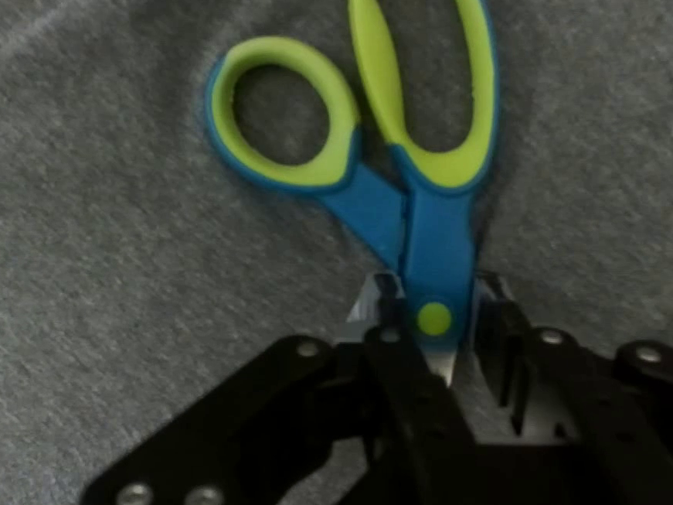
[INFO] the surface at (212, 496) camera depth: 83 millimeters.
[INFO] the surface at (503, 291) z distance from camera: 156 millimeters.
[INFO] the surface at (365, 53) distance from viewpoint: 159 millimeters.
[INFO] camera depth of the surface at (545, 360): 118 millimeters.
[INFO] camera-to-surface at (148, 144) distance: 172 millimeters.
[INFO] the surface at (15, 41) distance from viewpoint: 170 millimeters.
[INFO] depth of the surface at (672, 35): 163 millimeters.
